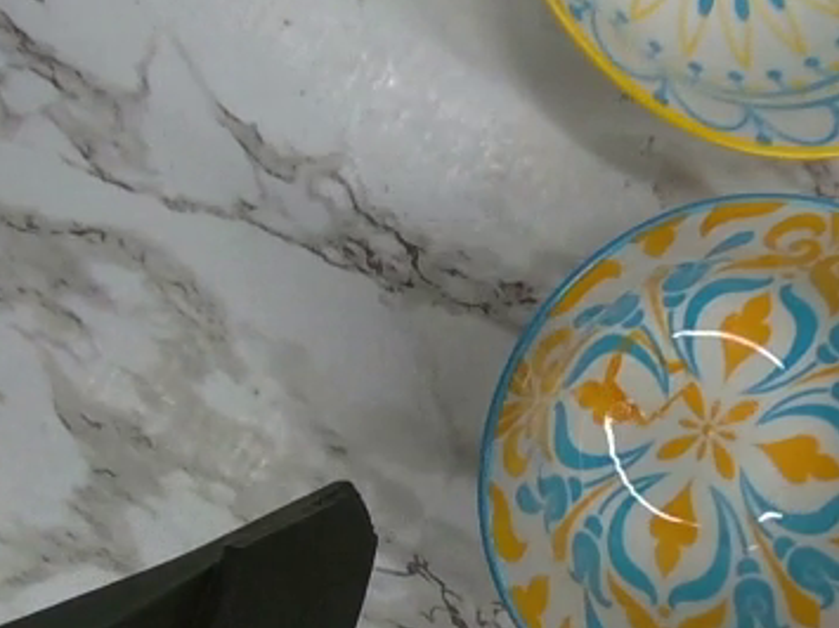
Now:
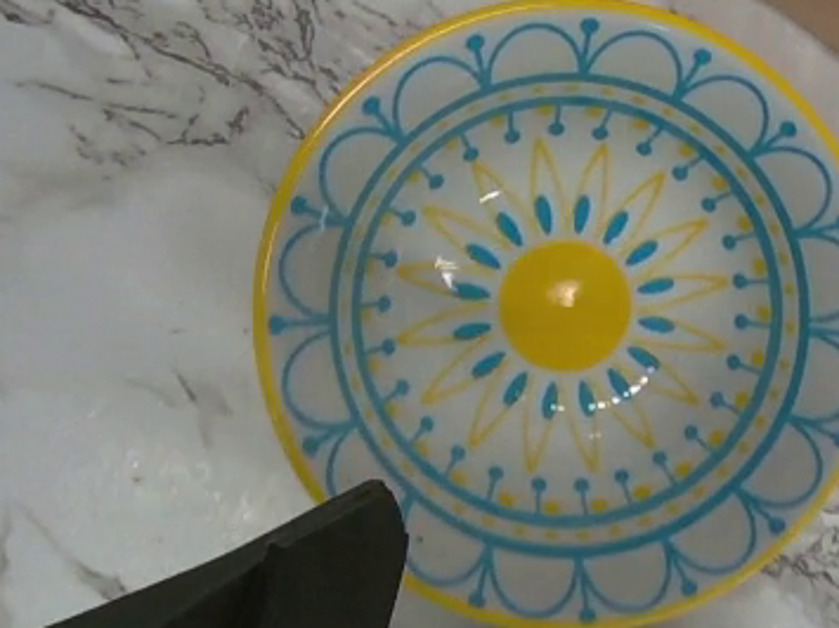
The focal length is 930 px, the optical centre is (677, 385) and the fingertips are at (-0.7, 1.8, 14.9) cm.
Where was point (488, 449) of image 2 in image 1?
[647, 26]
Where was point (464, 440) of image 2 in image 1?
[626, 10]
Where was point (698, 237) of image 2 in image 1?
out of view
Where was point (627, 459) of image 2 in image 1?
[778, 61]
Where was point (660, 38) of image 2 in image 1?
out of view
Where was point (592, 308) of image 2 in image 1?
out of view
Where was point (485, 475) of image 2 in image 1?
[646, 45]
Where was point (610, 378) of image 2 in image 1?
out of view
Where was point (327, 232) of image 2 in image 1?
out of view
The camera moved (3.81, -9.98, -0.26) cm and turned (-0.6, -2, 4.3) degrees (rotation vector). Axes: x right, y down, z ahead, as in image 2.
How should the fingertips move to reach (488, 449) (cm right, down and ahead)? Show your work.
Match in image 1: (647, 26)
Lens distortion: small
Corrected for the turn = (647, 26) rotated by (0.6, 2, -4.3) degrees = (652, 17)
Shift in y = 17 − 449 = -432 px
Pixels from centre = 17 − 385 = -368 px
Depth = (focal length × move down − pixels from centre × move ahead) / shift = (930 × (-9.98) − (-368) × (-0.26)) / (-432) = (-9281.4 − 95.68) / (-432) = -9377.08 / (-432) = 21.7 cm
Right of the camera = (x − centre x) × depth / focal length = (488 − 677) × 21.7 / 930 = -4.4 cm
Down from the camera = (y − centre y) × depth / focal length = (449 − 385) × 21.7 / 930 = 1.5 cm
Offset = (right, down, depth) − fingertips = (-4.4, 1.5, 21.7) − (-0.7, 1.8, 14.9) = (-3.7, -0.3, 6.8) cm
Between the fingers? no
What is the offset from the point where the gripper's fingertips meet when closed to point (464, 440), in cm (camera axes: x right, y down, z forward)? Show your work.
Match in image 1: (626, 10)
Lens distortion: small
Corrected for the turn = (626, 10) rotated by (0.6, 2, -4.3) degrees = (630, 3)
Shift in y = 3 − 440 = -437 px
Pixels from centre = 3 − 385 = -382 px
Depth = (focal length × move down − pixels from centre × move ahead) / shift = (930 × (-9.98) − (-382) × (-0.26)) / (-437) = (-9281.4 − 99.32) / (-437) = -9380.72 / (-437) = 21.5 cm
Right of the camera = (x − centre x) × depth / focal length = (464 − 677) × 21.5 / 930 = -4.9 cm
Down from the camera = (y − centre y) × depth / focal length = (440 − 385) × 21.5 / 930 = 1.3 cm
Offset = (right, down, depth) − fingertips = (-4.9, 1.3, 21.5) − (-0.7, 1.8, 14.9) = (-4.2, -0.5, 6.6) cm
Between the fingers? no
